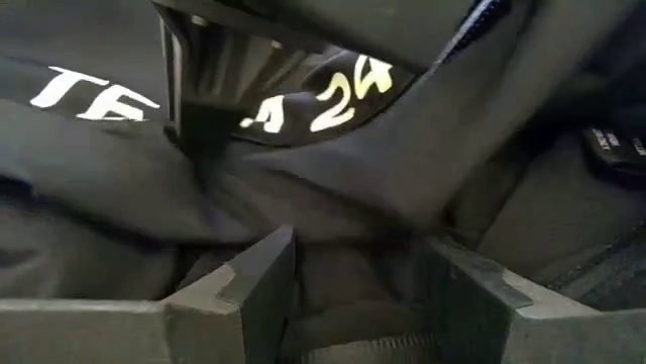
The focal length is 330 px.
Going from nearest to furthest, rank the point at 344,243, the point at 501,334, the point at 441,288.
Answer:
the point at 501,334, the point at 441,288, the point at 344,243

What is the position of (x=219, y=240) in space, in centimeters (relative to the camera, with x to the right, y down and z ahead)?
(-3.9, 2.0, 11.9)

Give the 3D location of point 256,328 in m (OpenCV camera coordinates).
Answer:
(-0.013, 0.028, 0.064)

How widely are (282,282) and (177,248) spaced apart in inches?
2.34

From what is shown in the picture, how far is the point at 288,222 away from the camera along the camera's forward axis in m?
0.117

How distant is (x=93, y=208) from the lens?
0.387 feet

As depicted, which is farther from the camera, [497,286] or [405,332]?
[405,332]

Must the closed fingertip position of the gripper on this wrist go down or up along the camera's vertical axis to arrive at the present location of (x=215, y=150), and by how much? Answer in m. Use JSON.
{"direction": "up", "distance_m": 0.033}

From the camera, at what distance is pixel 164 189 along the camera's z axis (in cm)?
12.4

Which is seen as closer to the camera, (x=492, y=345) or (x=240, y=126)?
(x=492, y=345)

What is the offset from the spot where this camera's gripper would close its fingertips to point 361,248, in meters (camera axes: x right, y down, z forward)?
(0.003, 0.003, 0.005)

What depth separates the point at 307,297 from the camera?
105 mm

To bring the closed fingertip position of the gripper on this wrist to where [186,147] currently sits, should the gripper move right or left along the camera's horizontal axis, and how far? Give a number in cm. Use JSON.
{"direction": "left", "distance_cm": 6.7}

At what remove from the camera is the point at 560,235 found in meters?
0.101

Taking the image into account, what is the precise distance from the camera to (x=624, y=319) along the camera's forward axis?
1.51 inches

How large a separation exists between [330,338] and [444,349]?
34 millimetres

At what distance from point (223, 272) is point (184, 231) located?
0.056m

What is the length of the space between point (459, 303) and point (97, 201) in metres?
0.124

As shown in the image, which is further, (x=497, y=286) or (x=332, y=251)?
(x=332, y=251)

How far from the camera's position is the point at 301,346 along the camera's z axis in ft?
0.323

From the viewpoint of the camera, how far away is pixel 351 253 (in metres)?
0.113

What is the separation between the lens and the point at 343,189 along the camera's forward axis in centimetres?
11.1

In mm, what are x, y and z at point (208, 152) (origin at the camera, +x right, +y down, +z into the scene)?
(-48, -14, 133)

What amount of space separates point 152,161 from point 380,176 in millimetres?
89

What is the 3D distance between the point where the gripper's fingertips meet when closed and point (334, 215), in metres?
0.012

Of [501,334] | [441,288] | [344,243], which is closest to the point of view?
[501,334]

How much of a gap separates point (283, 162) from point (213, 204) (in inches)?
1.28
